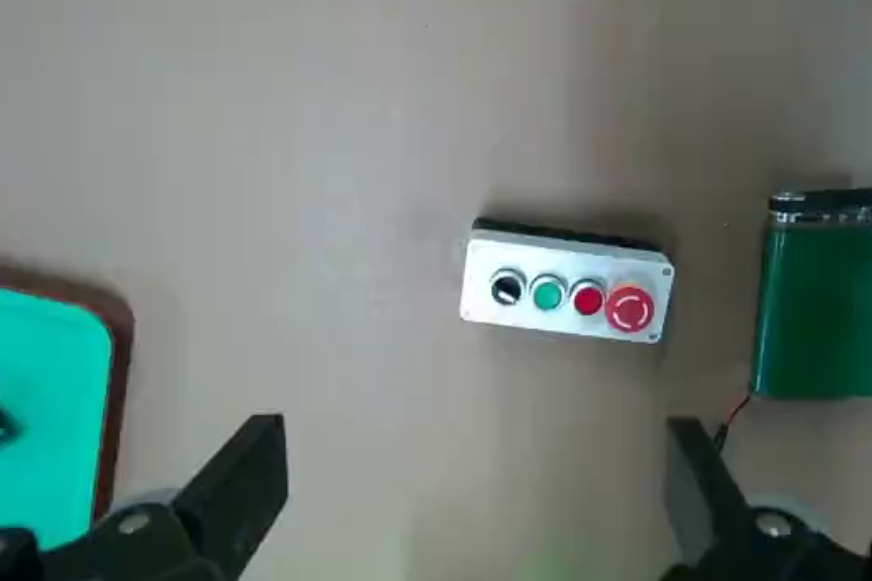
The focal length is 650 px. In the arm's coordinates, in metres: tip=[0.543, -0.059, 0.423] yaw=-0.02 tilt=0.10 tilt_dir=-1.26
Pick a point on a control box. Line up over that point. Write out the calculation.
Control box: at (565, 296)
Spot straight below the gripper: (497, 169)
Offset right in the image ≈ 0.055 m
Offset up in the image ≈ -0.093 m
Image right, in the arm's axes = (cos(yaw), sin(yaw)) = (cos(-0.02), sin(-0.02)) = (1.000, -0.020)
Image up, in the arm's axes = (-sin(yaw), cos(yaw)) = (0.020, 1.000)
Move = offset right × image right + offset up × image up = 0.055 × (1.000, -0.020) + (-0.093) × (0.020, 1.000) = (0.053, -0.094) m
Goal = tip + move = (0.543, -0.059) + (0.053, -0.094) = (0.596, -0.153) m
Length of the move = √(0.053² + (-0.094)²) = 0.108 m
Lined up already (within 0.02 m)? 0.108 ≥ 0.02, so no
